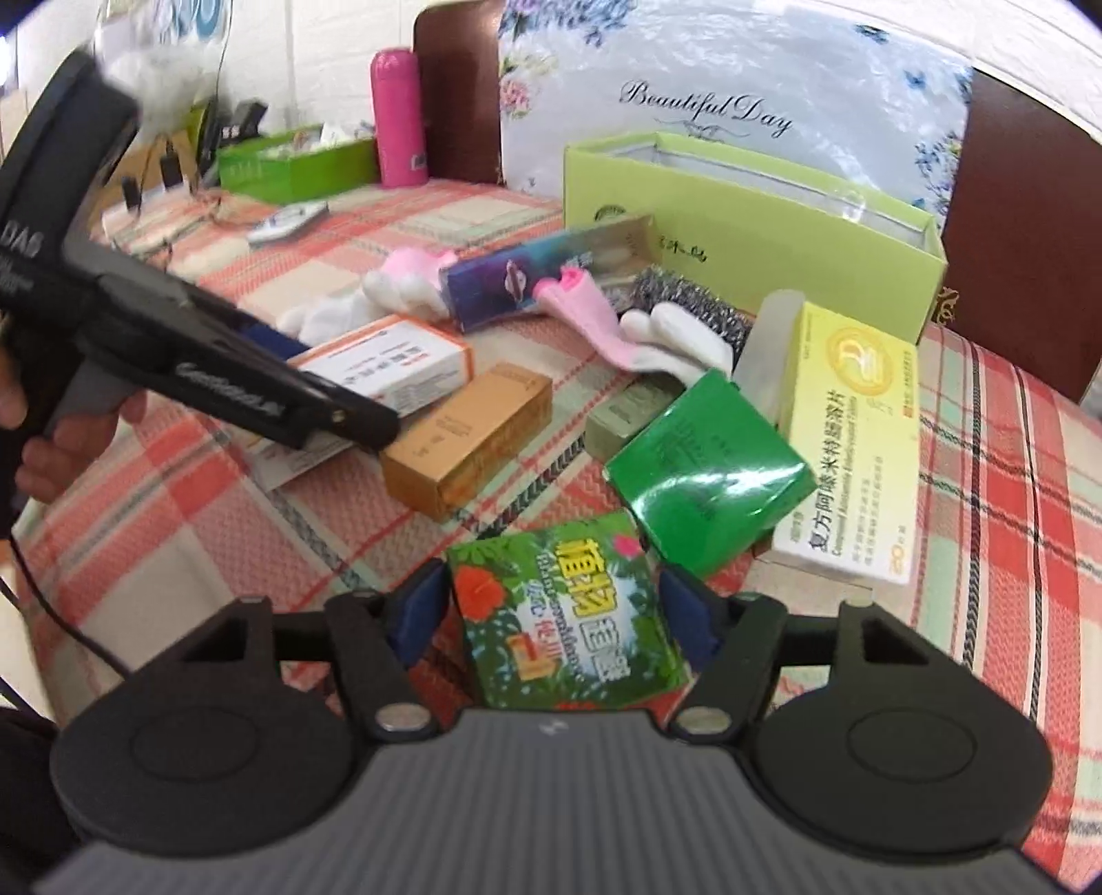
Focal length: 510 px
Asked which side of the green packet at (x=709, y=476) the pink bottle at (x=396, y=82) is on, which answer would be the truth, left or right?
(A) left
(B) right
A
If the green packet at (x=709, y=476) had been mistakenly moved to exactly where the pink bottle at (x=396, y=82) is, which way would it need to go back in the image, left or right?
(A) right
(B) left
A
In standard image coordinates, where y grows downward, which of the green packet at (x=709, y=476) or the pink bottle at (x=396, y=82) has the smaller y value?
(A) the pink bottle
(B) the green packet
A
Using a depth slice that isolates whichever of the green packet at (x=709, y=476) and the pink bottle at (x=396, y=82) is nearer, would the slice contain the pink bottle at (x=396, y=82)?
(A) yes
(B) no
B
